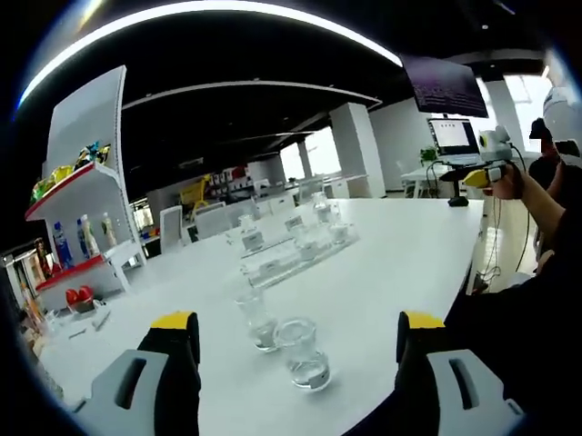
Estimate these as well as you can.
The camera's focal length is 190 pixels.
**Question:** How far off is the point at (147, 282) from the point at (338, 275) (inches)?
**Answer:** 27.8 inches.

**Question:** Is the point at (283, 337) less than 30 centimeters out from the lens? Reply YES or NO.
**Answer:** YES.

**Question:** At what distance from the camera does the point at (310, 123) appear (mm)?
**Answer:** 5002 millimeters.

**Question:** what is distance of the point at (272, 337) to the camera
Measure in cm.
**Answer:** 22.0 centimeters.

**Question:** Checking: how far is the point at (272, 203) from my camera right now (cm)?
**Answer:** 274.5 centimeters.

